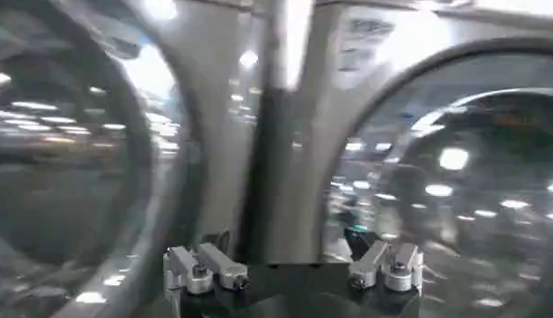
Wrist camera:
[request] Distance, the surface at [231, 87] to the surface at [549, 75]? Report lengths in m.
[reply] 0.454 metres
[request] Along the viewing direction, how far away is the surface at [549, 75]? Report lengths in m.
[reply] 0.423 metres
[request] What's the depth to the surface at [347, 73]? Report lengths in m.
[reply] 0.434 metres
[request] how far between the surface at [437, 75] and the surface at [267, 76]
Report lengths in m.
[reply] 0.252 metres
